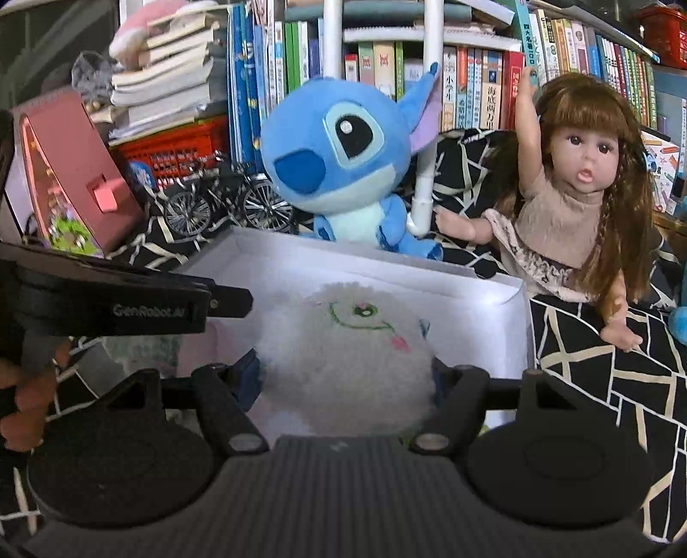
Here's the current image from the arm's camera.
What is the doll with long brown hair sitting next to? The doll is sitting to the right of the big-eared blue plush toy.
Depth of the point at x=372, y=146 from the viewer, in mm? 233
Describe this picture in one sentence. Grippers are at work around a white box holding a fluffy white plush, with a blue plush toy, a doll, a small model bicycle and many books behind it on a black patterned cloth.
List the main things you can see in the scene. Books, blue plush toy, doll, model bicycle, white box, fluffy white plush, red baskets, pink toy house, black grippers
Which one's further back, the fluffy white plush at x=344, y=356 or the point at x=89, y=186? point at x=89, y=186
